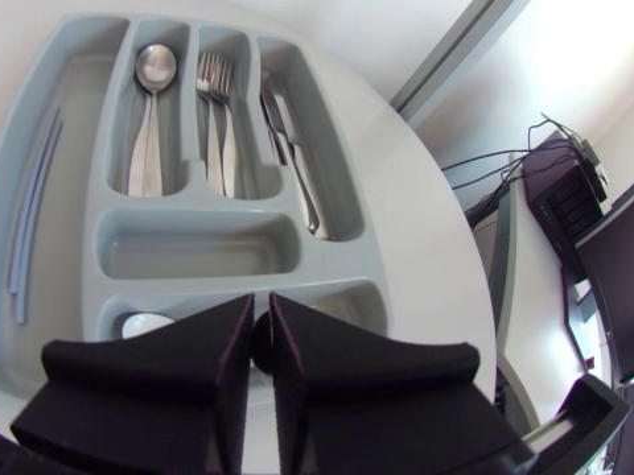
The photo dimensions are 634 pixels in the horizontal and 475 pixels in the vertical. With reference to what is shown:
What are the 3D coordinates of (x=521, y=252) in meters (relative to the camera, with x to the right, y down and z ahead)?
(0.425, 0.036, 0.516)

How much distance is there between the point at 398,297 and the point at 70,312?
0.273 m

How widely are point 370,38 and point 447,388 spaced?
2.337ft

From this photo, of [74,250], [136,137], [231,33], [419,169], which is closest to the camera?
[74,250]

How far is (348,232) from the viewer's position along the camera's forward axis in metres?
0.244

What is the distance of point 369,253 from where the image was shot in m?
0.226

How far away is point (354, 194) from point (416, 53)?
0.594 m

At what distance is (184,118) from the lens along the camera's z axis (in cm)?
19.6

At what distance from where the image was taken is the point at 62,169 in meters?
0.168

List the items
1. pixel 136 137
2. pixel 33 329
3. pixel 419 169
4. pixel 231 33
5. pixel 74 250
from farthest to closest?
pixel 419 169 > pixel 231 33 > pixel 136 137 > pixel 74 250 > pixel 33 329

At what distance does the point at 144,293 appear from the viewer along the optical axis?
0.457 feet

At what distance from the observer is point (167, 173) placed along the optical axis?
0.202m

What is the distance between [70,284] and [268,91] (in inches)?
11.15

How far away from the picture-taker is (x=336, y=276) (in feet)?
0.665

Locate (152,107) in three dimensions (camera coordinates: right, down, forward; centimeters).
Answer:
(-14.4, -11.8, 22.2)

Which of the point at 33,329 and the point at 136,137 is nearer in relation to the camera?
the point at 33,329

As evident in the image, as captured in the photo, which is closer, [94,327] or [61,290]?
[94,327]

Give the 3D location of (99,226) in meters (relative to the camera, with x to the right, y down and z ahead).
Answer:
(-0.123, -0.005, 0.140)

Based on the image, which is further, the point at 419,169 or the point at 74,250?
the point at 419,169

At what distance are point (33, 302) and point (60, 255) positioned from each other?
0.039 metres

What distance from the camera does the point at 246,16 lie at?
1.371 ft

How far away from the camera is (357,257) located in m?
0.219

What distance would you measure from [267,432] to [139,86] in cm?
32.3
